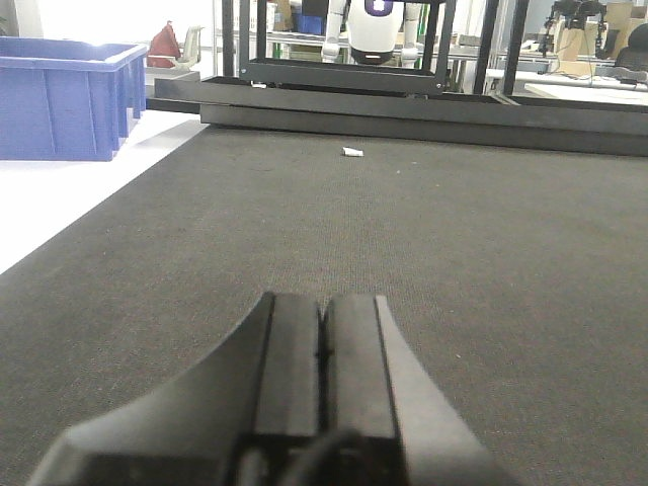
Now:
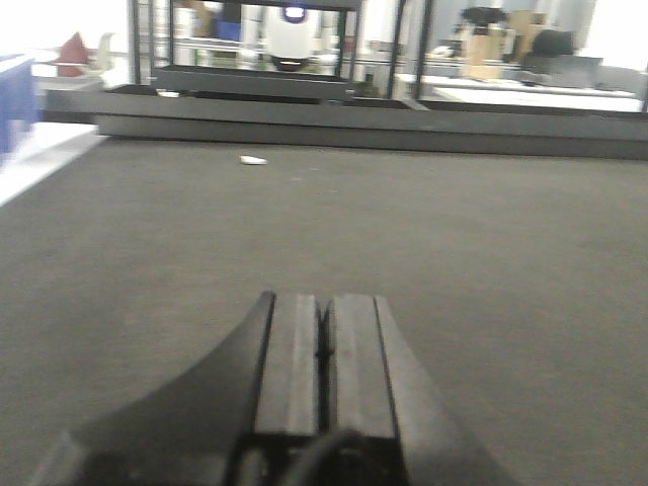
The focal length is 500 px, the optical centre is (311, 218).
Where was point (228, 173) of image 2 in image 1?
[328, 164]
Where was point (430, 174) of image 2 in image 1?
[535, 172]
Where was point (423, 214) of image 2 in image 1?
[533, 212]
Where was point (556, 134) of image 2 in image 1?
out of view
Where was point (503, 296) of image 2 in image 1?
[633, 300]
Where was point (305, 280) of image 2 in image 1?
[421, 271]
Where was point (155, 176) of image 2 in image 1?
[260, 164]
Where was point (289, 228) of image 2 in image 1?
[396, 219]
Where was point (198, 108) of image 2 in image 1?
[297, 100]
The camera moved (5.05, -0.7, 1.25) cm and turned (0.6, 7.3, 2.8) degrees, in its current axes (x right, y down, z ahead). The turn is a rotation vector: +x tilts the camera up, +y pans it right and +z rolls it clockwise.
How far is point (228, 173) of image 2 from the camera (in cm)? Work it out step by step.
Match in image 1: (328, 164)
Lens distortion: small
Corrected for the turn = (328, 164) rotated by (-0.6, -7.3, -2.8) degrees = (262, 170)
Disparity in x = 262 - 228 = 34 px
Pixels from centre = 262 - 311 = -49 px
Depth = (focal length * move right - pixels from centre * move ahead) / disparity = (500 * 5.05 - (-49) * 1.25) / 34 = (2525 - (-61.25)) / 34 = 2586.25 / 34 = 76.1 cm
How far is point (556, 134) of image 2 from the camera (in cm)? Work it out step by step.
Match in image 1: out of view, so can't triangulate
Depth ≈ 98.8 cm
